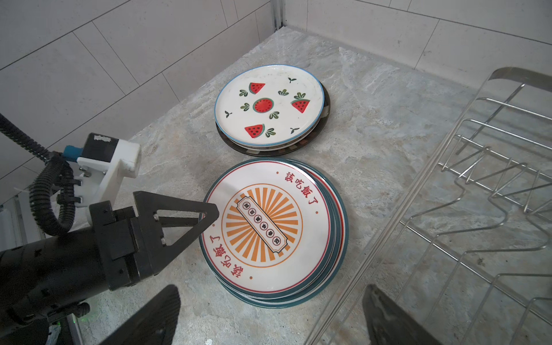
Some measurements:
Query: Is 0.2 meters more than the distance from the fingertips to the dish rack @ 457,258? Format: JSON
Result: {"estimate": false}
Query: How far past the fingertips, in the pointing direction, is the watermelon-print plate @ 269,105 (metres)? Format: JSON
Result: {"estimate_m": 0.34}
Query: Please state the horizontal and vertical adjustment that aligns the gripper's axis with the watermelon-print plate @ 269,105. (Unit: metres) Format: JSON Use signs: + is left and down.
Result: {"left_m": -0.01, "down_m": -0.05}
